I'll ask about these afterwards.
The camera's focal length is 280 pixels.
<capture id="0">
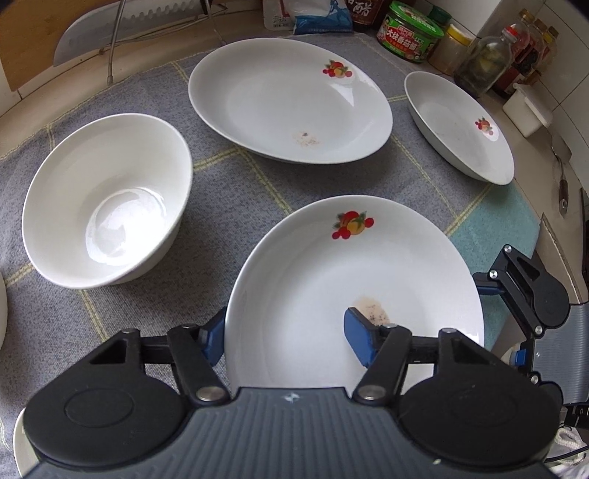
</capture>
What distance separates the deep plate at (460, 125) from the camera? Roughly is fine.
Roughly 30 cm
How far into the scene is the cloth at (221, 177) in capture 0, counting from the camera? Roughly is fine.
Roughly 19 cm
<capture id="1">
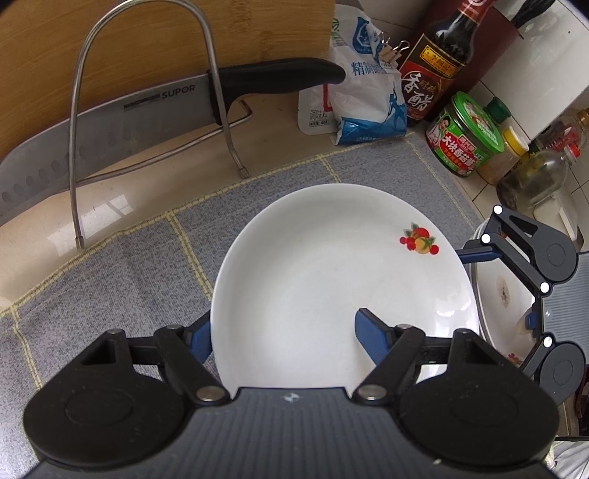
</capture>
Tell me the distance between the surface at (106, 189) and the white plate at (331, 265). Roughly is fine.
Roughly 18 cm
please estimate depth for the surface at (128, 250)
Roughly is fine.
Roughly 17 cm
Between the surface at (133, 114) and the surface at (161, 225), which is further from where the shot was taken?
The surface at (161, 225)
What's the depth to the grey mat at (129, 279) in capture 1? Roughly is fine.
Roughly 16 cm
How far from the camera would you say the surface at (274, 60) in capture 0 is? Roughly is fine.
Roughly 24 cm
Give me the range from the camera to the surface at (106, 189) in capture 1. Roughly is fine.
Roughly 18 cm
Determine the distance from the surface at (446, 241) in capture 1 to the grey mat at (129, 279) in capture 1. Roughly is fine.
Roughly 22 cm
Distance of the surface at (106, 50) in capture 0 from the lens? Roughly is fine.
Roughly 23 cm
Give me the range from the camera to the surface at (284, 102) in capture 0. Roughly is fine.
Roughly 23 cm
